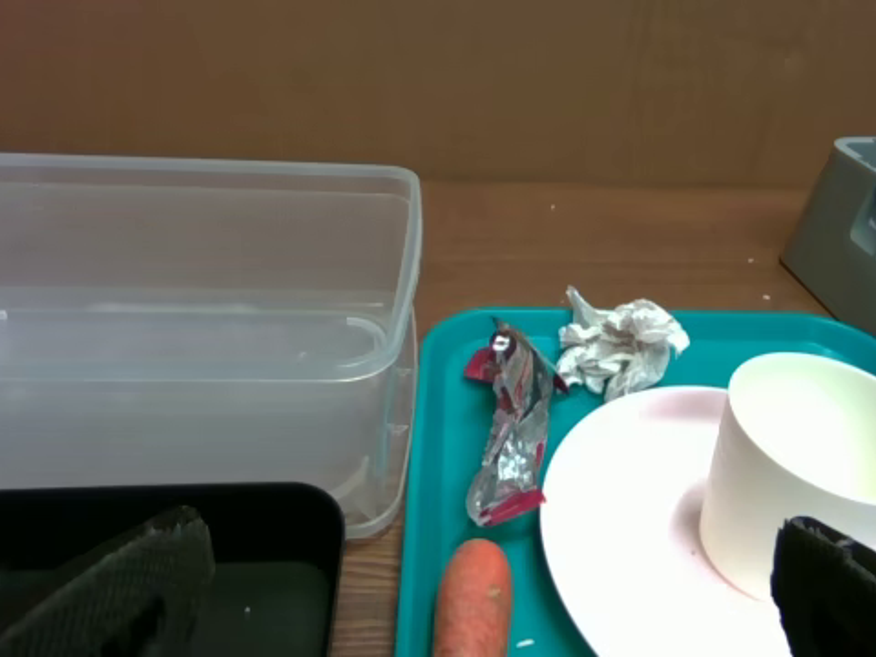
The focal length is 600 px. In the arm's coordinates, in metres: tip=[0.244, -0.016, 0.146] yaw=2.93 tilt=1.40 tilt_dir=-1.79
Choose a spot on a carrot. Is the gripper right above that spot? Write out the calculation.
Carrot: pixel (475, 599)
Spot straight below the gripper: below the picture
Error right in the picture ≈ 0.002 m
Error up in the picture ≈ 0.062 m
Picture right, in the arm's axes = (cos(yaw), sin(yaw)) = (cos(2.93), sin(2.93)) = (-0.978, 0.210)
Picture up, in the arm's axes = (-sin(yaw), cos(yaw)) = (-0.210, -0.978)
Move = error right · picture right + error up · picture up = 0.002 · (-0.978, 0.210) + 0.062 · (-0.210, -0.978) = (-0.015, -0.060) m
Goal = tip + move = (0.244, -0.016) + (-0.015, -0.060) = (0.229, -0.076) m
Length of the move = √((-0.015)² + (-0.060)²) = 0.062 m
Lined up (within 0.02 m)? 0.062 ≥ 0.02, so no
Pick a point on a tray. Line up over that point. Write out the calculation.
Tray: pixel (734, 336)
Spot straight below the gripper: below the picture
Error right in the picture ≈ 0.174 m
Error up in the picture ≈ 0.271 m
Picture right, in the arm's axes = (cos(yaw), sin(yaw)) = (cos(2.93), sin(2.93)) = (-0.978, 0.210)
Picture up, in the arm's axes = (-sin(yaw), cos(yaw)) = (-0.210, -0.978)
Move = error right · picture right + error up · picture up = 0.174 · (-0.978, 0.210) + 0.271 · (-0.210, -0.978) = (-0.227, -0.228) m
Goal = tip + move = (0.244, -0.016) + (-0.227, -0.228) = (0.017, -0.244) m
Length of the move = √((-0.227)² + (-0.228)²) = 0.322 m
Already lined up (within 0.02 m)? 0.322 ≥ 0.02, so no
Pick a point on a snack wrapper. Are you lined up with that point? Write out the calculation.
Snack wrapper: pixel (506, 364)
Spot straight below the gripper: below the picture
Error right in the picture ≈ 0.013 m
Error up in the picture ≈ 0.174 m
Picture right, in the arm's axes = (cos(yaw), sin(yaw)) = (cos(2.93), sin(2.93)) = (-0.978, 0.210)
Picture up, in the arm's axes = (-sin(yaw), cos(yaw)) = (-0.210, -0.978)
Move = error right · picture right + error up · picture up = 0.013 · (-0.978, 0.210) + 0.174 · (-0.210, -0.978) = (-0.049, -0.167) m
Goal = tip + move = (0.244, -0.016) + (-0.049, -0.167) = (0.195, -0.183) m
Length of the move = √((-0.049)² + (-0.167)²) = 0.174 m
Lined up (within 0.02 m)? 0.174 ≥ 0.02, so no
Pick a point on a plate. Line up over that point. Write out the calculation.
Plate: pixel (652, 604)
Spot straight below the gripper: below the picture
Error right in the picture ≈ 0.078 m
Error up in the picture ≈ 0.076 m
Picture right, in the arm's axes = (cos(yaw), sin(yaw)) = (cos(2.93), sin(2.93)) = (-0.978, 0.210)
Picture up, in the arm's axes = (-sin(yaw), cos(yaw)) = (-0.210, -0.978)
Move = error right · picture right + error up · picture up = 0.078 · (-0.978, 0.210) + 0.076 · (-0.210, -0.978) = (-0.092, -0.058) m
Goal = tip + move = (0.244, -0.016) + (-0.092, -0.058) = (0.152, -0.074) m
Length of the move = √((-0.092)² + (-0.058)²) = 0.109 m
Already lined up (within 0.02 m)? 0.109 ≥ 0.02, so no
